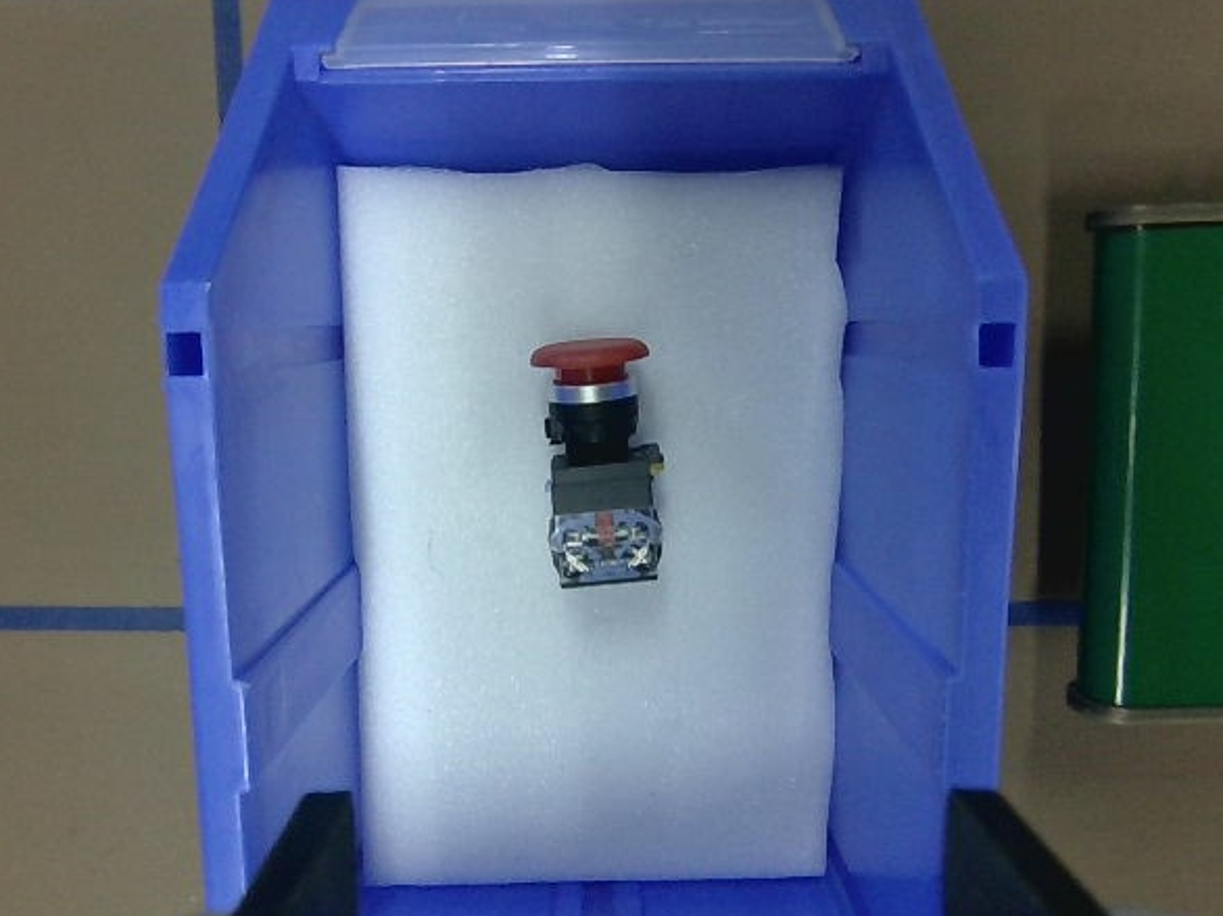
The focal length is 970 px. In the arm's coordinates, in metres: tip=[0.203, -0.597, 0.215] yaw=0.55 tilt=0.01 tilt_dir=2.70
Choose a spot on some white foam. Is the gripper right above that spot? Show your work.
White foam: pixel (622, 731)
Spot straight below the gripper: (629, 592)
Error right in the image ~ -0.003 m
Error up in the image ~ -0.059 m
Image right, in the arm's axes = (cos(yaw), sin(yaw)) = (cos(0.55), sin(0.55)) = (0.853, 0.523)
Image up, in the arm's axes = (-sin(yaw), cos(yaw)) = (-0.523, 0.853)
Move = error right * image right + error up * image up = -0.003 * (0.853, 0.523) + (-0.059) * (-0.523, 0.853) = (0.028, -0.052) m
Target = tip + move = (0.203, -0.597) + (0.028, -0.052) = (0.231, -0.649) m
Distance to move = sqrt(0.028**2 + (-0.052)**2) = 0.059 m
Lined up (within 0.02 m)? 0.059 >= 0.02, so no
